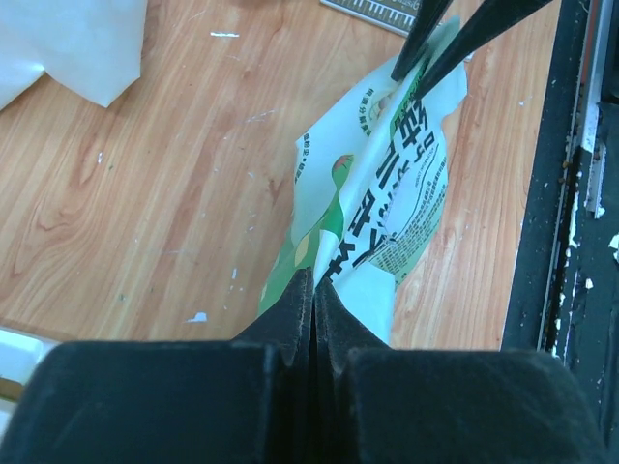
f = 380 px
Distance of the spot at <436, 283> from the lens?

roughly 29.4 centimetres

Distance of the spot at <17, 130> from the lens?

roughly 31.8 centimetres

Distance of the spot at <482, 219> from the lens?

roughly 30.7 centimetres

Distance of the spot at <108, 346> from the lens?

roughly 3.4 centimetres

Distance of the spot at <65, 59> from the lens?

roughly 24.0 centimetres

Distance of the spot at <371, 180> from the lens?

roughly 17.8 centimetres

